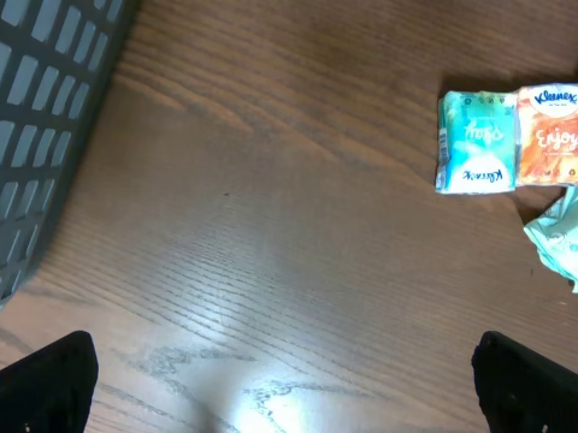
the grey plastic basket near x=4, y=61 distance along gripper axis:
126 mm
TCP correction for the orange Kleenex pack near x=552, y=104:
196 mm right; 23 mm up
remaining stroke from the fingertips to the orange Kleenex pack:
218 mm
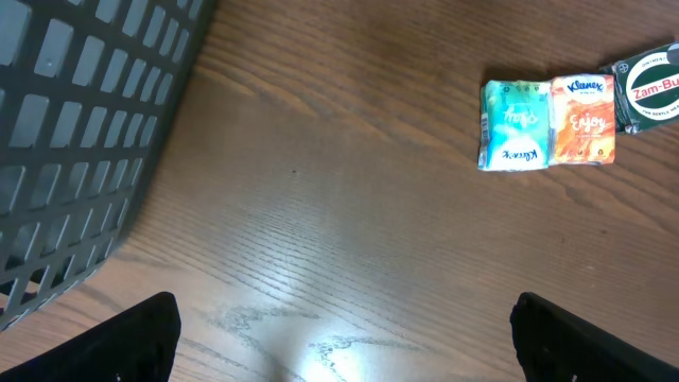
the grey plastic basket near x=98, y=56 distance along gripper axis:
126 mm
TCP correction for the orange Kleenex pack:
198 mm right; 21 mm up
remaining stroke from the fingertips to the orange Kleenex pack:
217 mm
